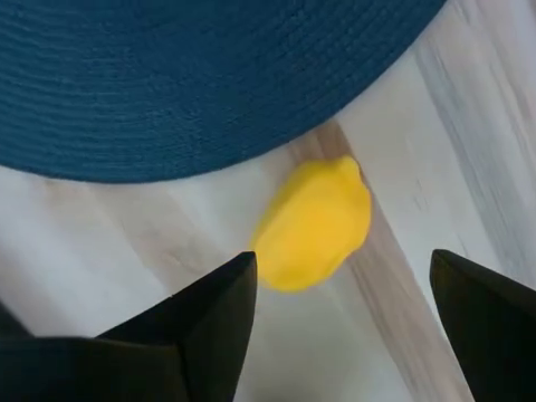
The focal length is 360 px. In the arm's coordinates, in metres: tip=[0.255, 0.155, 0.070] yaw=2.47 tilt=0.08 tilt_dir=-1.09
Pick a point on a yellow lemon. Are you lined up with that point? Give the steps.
Yellow lemon: at (315, 227)
Where the gripper would land: (343, 222)
Offset right in the picture ≈ -0.011 m
Offset up in the picture ≈ -0.001 m
Picture right, in the arm's axes = (cos(yaw), sin(yaw)) = (cos(2.47), sin(2.47)) = (-0.783, 0.622)
Picture up, in the arm's axes = (-sin(yaw), cos(yaw)) = (-0.622, -0.783)
Move = offset right * picture right + offset up * picture up = -0.011 * (-0.783, 0.622) + (-0.001) * (-0.622, -0.783) = (0.009, -0.006) m
Goal = tip + move = (0.255, 0.155) + (0.009, -0.006) = (0.264, 0.149) m
Distance to move = sqrt(0.009^2 + (-0.006)^2) = 0.011 m
Lined up (within 0.02 m)? 0.011 < 0.02, so yes
